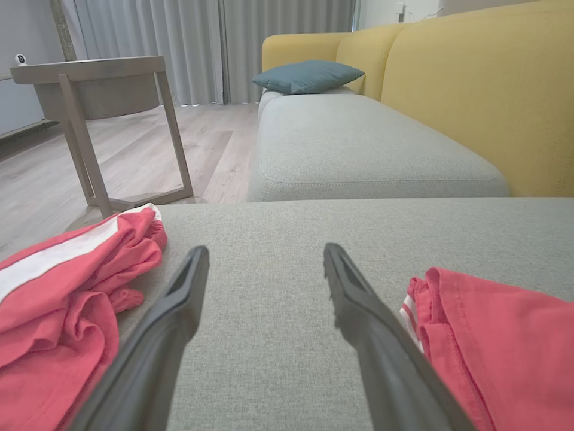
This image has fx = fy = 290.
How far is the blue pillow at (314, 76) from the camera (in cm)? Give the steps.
True size ≈ 64.8 cm
Edge pixels: (253, 79), (363, 74)
Apparent size = √((363 - 253)² + (79 - 74)²) = 110 px
Distance from the camera = focal length × true size / apparent size = 290 × 64.8 / 110 = 170.8 cm
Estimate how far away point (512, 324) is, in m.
0.185
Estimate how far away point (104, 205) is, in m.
0.926
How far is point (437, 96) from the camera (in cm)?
95.2
